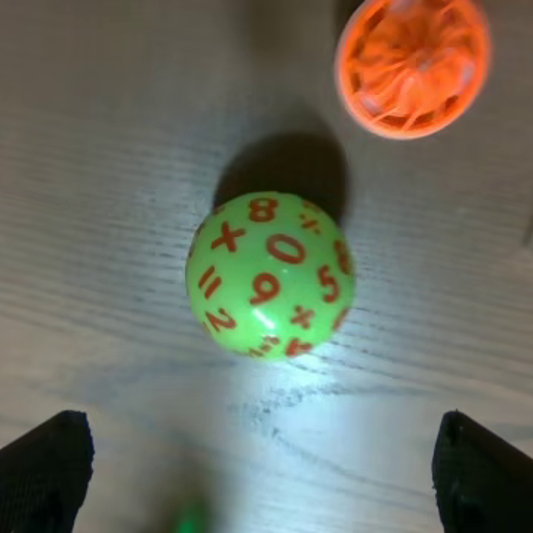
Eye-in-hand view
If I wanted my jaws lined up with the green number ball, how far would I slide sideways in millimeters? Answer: 7 to the right
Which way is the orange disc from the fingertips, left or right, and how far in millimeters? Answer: 55 to the right
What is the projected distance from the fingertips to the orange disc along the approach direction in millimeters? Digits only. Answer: 105
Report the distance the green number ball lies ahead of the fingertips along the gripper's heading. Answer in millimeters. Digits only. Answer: 73
